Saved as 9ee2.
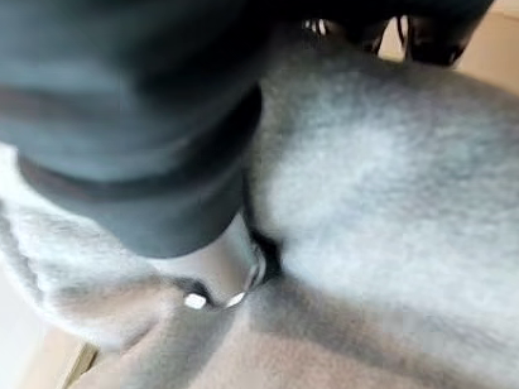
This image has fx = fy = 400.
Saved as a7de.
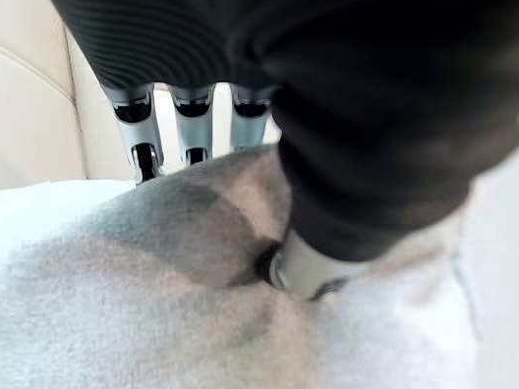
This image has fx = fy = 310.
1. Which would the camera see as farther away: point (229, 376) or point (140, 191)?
point (140, 191)
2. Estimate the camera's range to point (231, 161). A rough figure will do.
about 12 cm
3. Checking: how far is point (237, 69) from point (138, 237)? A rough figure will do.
about 6 cm
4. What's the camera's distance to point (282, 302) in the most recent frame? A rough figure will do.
about 10 cm
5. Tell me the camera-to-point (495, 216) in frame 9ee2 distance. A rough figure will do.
about 9 cm
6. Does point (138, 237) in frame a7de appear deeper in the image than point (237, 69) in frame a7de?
yes
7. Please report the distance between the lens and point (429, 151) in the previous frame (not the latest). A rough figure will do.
about 9 cm
